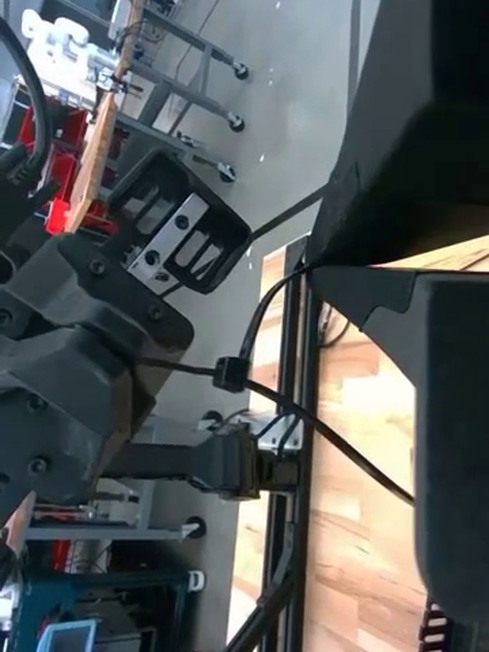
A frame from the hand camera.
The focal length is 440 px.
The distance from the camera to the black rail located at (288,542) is 0.6 metres.
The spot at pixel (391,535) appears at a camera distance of 0.5 metres.
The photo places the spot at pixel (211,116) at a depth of 4.0 metres.
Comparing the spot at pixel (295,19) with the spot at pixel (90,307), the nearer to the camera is the spot at pixel (90,307).
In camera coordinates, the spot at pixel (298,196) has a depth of 2.5 metres.
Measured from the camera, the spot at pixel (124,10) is 3.1 metres away.
